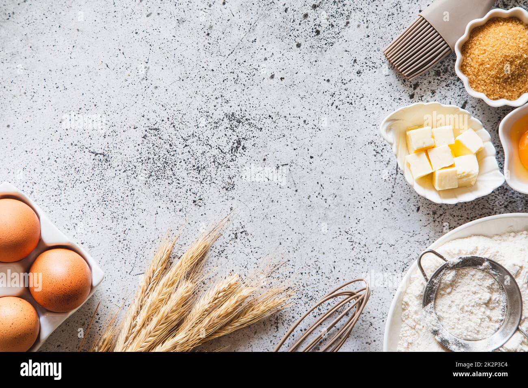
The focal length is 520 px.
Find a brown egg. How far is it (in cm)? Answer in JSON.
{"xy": [61, 280], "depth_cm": 35.3}
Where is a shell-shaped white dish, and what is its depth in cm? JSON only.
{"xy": [459, 126], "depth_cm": 38.7}
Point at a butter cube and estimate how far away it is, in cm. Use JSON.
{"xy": [466, 170], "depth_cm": 37.6}
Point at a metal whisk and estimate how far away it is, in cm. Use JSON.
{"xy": [343, 330], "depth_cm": 37.9}
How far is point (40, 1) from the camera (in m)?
0.42
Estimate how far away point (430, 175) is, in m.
0.39
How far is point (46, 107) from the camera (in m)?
0.42
